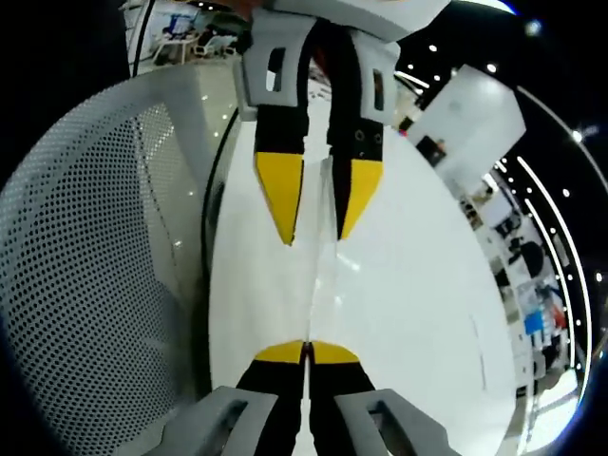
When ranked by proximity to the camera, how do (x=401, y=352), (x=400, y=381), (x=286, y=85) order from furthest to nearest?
(x=401, y=352) → (x=400, y=381) → (x=286, y=85)

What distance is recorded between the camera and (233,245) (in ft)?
0.667

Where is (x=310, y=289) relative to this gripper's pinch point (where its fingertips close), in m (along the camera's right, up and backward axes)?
(-0.006, 0.003, -0.088)

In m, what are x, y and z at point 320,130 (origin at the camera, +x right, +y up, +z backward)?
(0.043, 0.307, -0.495)

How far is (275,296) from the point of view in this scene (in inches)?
7.65

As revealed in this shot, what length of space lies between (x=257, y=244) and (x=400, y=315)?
219 millimetres

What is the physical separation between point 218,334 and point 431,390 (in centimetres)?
31.5

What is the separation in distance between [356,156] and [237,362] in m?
0.176

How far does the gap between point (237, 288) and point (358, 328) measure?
0.143m

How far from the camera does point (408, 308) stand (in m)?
0.270

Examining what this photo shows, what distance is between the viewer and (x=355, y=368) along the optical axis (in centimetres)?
7.2

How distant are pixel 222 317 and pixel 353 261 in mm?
183

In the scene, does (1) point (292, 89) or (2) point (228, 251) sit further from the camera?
(2) point (228, 251)

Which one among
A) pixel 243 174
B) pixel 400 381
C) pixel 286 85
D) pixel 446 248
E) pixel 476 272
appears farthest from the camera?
pixel 476 272

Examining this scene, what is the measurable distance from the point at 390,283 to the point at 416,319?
0.251 ft

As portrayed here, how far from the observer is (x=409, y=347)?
0.230 metres

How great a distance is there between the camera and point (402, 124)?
2.458 meters

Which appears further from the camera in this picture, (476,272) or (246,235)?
(476,272)

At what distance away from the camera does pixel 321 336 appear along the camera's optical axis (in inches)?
7.49

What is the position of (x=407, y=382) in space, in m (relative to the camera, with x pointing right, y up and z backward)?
(0.137, -0.189, -0.196)

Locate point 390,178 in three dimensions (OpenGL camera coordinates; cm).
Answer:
(25.1, 18.6, -53.2)

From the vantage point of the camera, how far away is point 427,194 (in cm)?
66.2

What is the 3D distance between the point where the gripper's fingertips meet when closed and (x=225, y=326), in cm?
8.8

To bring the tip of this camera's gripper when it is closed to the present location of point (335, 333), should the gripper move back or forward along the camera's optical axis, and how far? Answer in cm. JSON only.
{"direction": "forward", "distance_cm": 7.2}

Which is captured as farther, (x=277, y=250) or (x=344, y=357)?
(x=277, y=250)

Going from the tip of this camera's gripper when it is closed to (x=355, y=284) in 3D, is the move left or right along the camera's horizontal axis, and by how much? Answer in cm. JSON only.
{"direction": "right", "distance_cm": 5.4}

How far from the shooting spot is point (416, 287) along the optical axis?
1.010 feet
